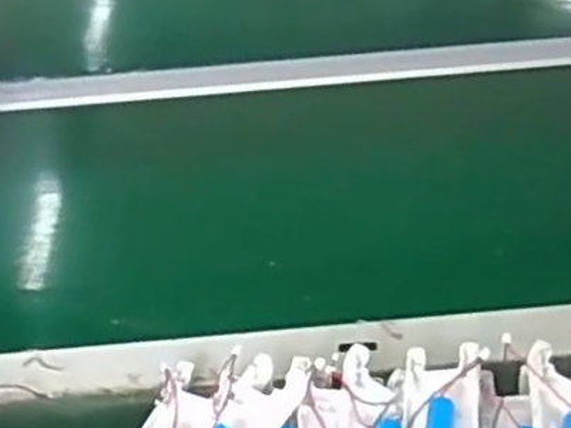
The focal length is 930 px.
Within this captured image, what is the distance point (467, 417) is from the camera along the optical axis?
472mm

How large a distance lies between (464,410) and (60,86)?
0.501m

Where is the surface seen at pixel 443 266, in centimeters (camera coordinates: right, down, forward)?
(13.2, 4.4, 77.5)

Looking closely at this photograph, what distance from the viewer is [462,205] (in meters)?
0.783

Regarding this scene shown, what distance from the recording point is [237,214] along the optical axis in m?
0.790

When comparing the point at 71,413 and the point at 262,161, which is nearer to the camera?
the point at 71,413

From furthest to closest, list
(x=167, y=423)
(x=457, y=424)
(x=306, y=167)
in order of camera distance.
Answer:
(x=306, y=167), (x=167, y=423), (x=457, y=424)

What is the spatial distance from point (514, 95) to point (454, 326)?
30.7 cm

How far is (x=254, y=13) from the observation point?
44.79 inches

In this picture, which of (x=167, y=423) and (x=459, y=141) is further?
(x=459, y=141)

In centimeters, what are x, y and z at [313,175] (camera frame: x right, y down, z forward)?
(2.4, -3.2, 78.6)

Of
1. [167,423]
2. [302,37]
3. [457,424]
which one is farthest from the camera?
[302,37]

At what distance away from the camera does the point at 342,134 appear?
784 millimetres

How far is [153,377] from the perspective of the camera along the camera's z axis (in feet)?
1.814

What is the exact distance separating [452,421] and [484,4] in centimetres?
81.1

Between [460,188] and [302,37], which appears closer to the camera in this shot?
[460,188]

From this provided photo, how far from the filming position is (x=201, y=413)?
526 mm

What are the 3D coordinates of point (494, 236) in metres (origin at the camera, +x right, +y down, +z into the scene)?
(0.175, 0.019, 0.779)

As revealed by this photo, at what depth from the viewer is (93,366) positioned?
22.24 inches

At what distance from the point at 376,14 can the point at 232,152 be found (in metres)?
0.454

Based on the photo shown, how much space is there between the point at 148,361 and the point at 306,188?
271 mm

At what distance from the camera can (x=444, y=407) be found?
47.5 centimetres

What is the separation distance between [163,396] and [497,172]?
387mm
